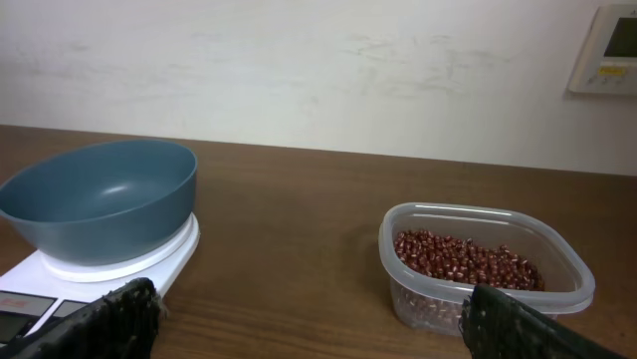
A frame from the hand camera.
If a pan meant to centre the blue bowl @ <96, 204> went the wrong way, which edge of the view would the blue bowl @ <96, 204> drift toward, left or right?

Left.

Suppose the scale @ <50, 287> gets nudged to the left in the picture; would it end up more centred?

No.

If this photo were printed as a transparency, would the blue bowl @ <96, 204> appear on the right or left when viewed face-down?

Right.

